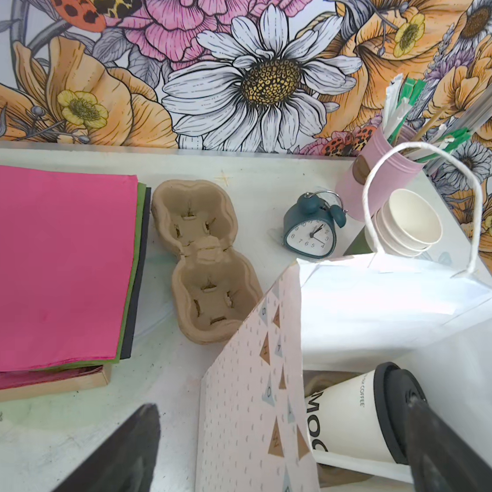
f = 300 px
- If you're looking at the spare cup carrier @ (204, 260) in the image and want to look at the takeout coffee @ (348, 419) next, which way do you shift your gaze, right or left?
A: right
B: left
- A
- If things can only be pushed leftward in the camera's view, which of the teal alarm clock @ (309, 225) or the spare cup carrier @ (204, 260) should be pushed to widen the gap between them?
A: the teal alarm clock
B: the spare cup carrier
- B
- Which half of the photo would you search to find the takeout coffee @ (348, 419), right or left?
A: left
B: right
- B
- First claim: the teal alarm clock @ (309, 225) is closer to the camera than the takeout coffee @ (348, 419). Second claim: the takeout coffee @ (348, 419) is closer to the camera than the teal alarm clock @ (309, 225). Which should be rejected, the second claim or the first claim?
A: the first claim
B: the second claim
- A
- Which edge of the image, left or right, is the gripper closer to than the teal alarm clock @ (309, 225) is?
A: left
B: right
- A
